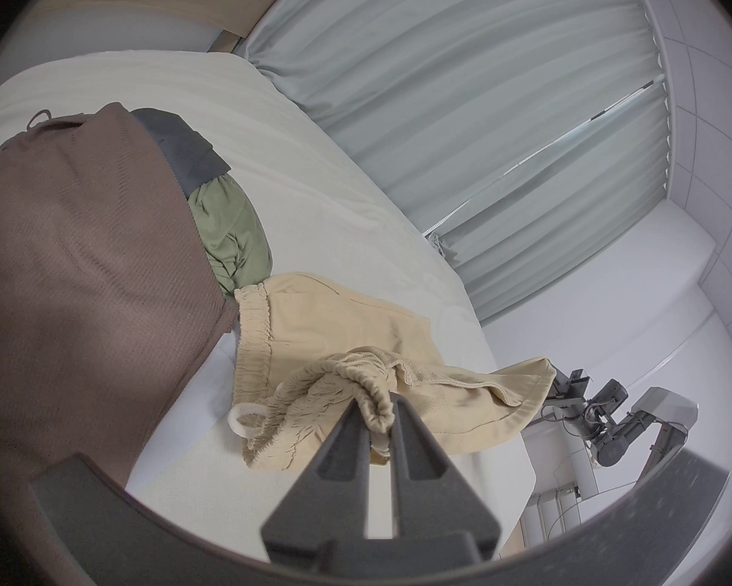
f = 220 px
Prompt: Checking: how far is the spot at pixel [387, 139] from my camera right now in centimeters? Leave out the unit.
Response: 93.4

Prompt: Tell me how far into the scene the spot at pixel [385, 191] sits, measured from the camera. Give it in centimeters. Leave out the unit.
Response: 115.5

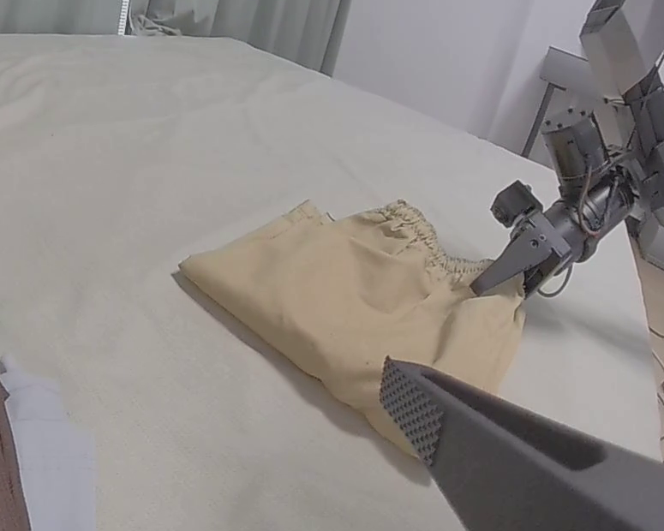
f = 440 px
Prompt: Checking: how far is the spot at pixel [444, 138] from my camera right now in centimeters? Leave out the unit.
Response: 110.9

Prompt: Tell me how far into the scene the spot at pixel [368, 309] sits, measured from the camera. Give it in centimeters. Leave out the unit.
Response: 38.7

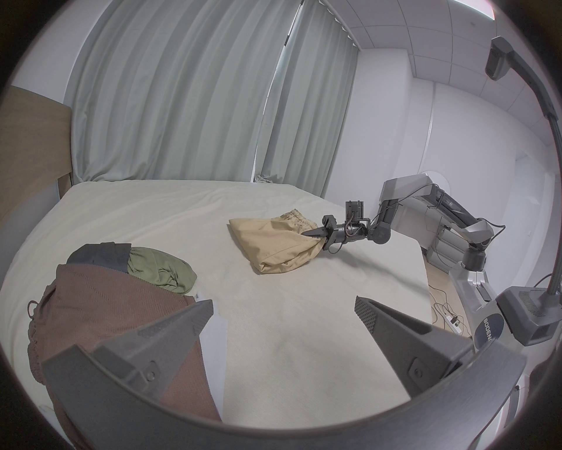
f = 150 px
Prompt: Checking: how far is the spot at pixel [418, 251] from my camera right now in centimeters? Leave out the unit.
Response: 72.5

Prompt: Tell me how far into the scene the spot at pixel [313, 95] sits, measured from the camera. Give it in centimeters. Leave out the unit.
Response: 135.4

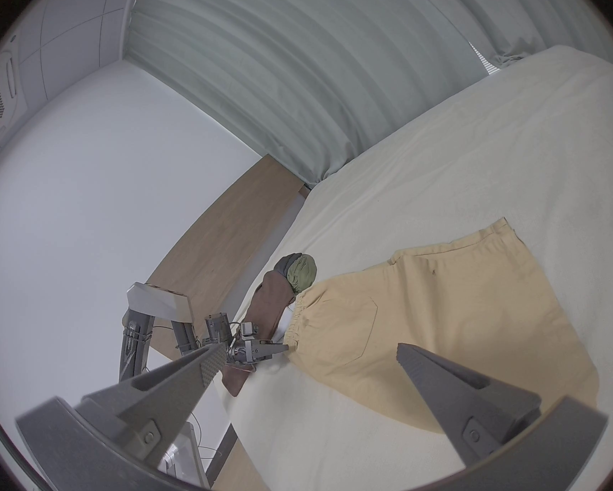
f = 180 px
Prompt: Checking: how far is the spot at pixel [358, 286] from my camera right now in centimeters? Leave out the unit.
Response: 33.3

Prompt: Tell me how far into the scene the spot at pixel [353, 320] sits, measured from the camera. Give it in centimeters. Leave out the unit.
Response: 29.3

